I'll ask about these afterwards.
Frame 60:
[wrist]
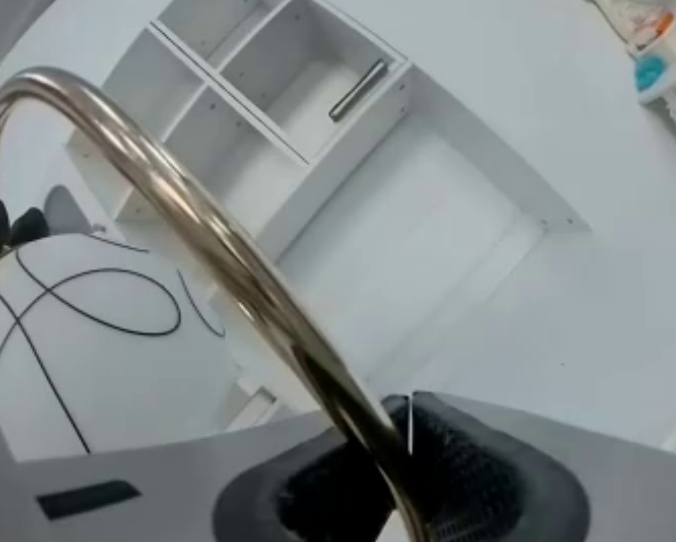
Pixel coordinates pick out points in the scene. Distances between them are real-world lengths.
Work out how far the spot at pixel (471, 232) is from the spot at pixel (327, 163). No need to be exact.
Roughly 17 inches.
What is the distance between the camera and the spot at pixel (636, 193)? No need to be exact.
That's 24 inches.
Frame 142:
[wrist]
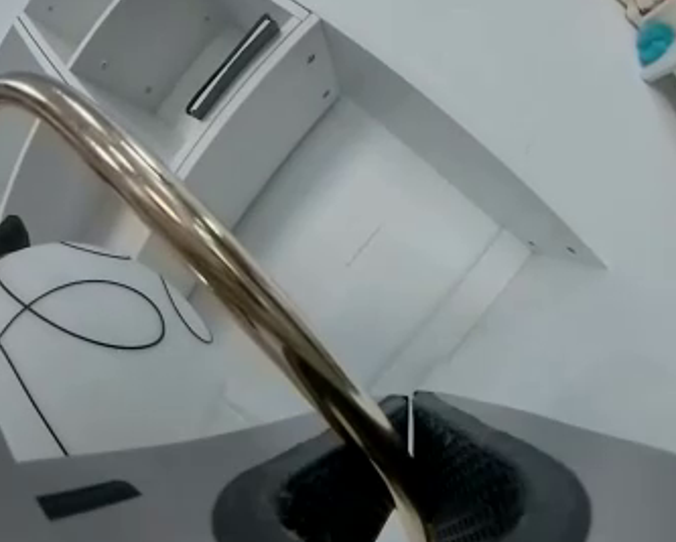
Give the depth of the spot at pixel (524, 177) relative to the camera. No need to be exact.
The depth is 12 inches.
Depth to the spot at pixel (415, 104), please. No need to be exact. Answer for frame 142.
14 inches or so.
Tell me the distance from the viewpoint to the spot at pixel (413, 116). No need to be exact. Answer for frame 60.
I'd say 30 inches.
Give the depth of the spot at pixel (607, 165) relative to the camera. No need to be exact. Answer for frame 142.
That's 19 inches.
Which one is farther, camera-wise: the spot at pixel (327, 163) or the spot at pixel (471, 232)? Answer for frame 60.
The spot at pixel (471, 232), I'd say.
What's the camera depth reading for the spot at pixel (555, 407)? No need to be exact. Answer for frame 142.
11 inches.
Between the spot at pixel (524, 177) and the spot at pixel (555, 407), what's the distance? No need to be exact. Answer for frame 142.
Around 11 inches, point to point.
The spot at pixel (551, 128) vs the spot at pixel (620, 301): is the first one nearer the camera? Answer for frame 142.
No
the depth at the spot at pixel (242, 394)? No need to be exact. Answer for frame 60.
It's roughly 28 inches from the lens.
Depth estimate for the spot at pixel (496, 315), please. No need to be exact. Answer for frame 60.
Maybe 26 inches.
